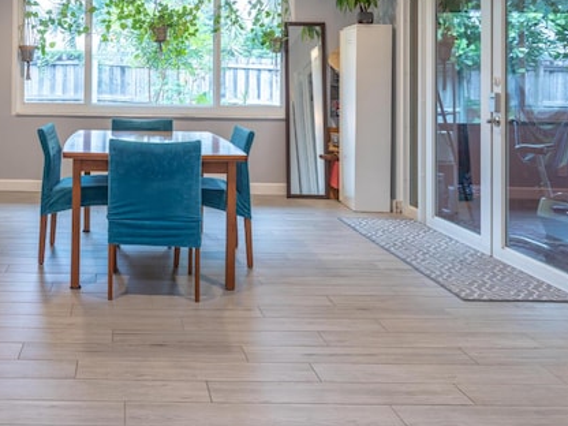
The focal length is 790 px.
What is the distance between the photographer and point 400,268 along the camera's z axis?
4681 mm

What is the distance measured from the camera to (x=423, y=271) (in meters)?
4.60

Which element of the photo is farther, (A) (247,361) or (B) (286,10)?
(B) (286,10)

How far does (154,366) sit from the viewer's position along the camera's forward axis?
2.86 meters

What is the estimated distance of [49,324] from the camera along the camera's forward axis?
11.0 feet

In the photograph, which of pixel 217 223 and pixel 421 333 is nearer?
pixel 421 333

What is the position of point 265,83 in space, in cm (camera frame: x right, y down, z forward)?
(-19, -132, 805)

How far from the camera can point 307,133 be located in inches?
312

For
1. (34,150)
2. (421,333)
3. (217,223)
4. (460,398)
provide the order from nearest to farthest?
(460,398) < (421,333) < (217,223) < (34,150)

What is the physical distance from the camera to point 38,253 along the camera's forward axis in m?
4.62

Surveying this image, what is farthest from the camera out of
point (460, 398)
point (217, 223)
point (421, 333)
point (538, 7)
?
point (217, 223)

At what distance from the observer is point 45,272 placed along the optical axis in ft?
14.2

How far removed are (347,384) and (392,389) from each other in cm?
15

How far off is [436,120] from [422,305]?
8.70ft

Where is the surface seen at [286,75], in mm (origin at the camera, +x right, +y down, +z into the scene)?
(21, -1377, 7906)

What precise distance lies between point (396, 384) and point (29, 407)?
122cm

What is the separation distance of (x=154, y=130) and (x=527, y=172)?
8.58 ft

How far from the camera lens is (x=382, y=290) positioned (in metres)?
4.13

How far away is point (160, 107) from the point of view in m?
7.96

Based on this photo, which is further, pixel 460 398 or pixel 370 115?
pixel 370 115

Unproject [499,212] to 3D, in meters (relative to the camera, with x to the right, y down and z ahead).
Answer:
(1.35, -0.01, 5.06)

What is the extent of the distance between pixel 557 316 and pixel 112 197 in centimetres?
214

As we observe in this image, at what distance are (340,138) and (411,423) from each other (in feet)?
17.0
